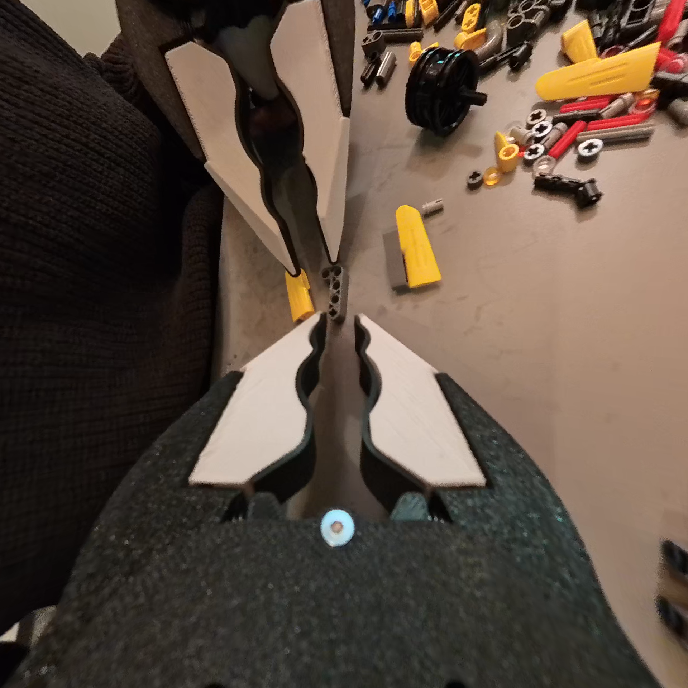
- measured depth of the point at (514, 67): 142 millimetres
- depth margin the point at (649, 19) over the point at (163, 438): 40 millimetres
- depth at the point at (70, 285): 150 millimetres
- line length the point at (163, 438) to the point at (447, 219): 149 millimetres
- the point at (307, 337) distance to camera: 113 millimetres
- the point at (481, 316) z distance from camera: 128 millimetres
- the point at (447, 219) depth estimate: 145 millimetres
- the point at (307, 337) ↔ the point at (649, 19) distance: 183 millimetres
